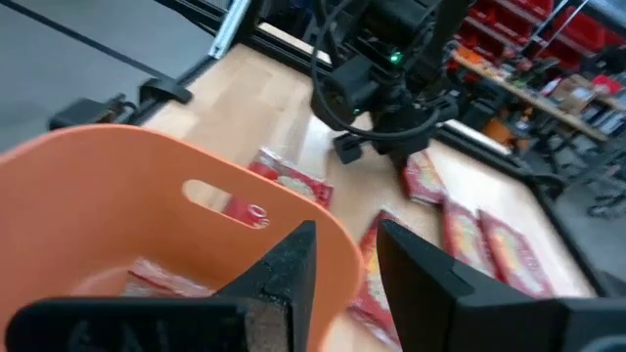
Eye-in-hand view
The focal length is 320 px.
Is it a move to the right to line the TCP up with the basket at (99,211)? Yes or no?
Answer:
no
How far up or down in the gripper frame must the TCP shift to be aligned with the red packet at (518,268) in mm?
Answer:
Shift 216 millimetres down to line up.
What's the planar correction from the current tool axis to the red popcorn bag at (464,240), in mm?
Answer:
You'd move 196 millimetres to the right and 178 millimetres down.
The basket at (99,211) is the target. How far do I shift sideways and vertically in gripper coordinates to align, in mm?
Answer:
Aligning the claw with the basket at (99,211) in the gripper frame takes 148 millimetres to the left and 35 millimetres down.
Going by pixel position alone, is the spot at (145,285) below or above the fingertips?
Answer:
In the photo, the spot at (145,285) is below the fingertips.
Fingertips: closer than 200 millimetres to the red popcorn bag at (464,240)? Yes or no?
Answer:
no
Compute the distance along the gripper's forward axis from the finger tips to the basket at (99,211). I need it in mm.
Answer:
83 millimetres more.
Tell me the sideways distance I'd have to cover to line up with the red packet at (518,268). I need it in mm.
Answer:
Probably 275 millimetres to the right.
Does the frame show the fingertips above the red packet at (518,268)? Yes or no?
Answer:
Yes.
